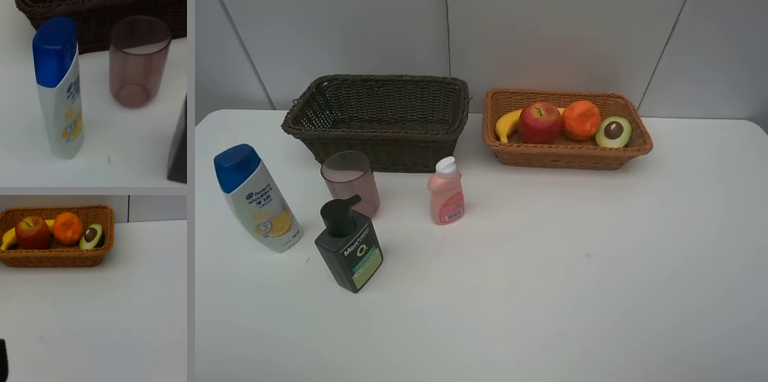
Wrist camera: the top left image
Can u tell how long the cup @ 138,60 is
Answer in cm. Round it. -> 11 cm
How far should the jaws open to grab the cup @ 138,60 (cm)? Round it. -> 7 cm
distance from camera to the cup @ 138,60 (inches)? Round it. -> 15 in
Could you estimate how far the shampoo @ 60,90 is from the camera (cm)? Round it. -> 31 cm
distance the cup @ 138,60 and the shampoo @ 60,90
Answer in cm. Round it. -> 11 cm
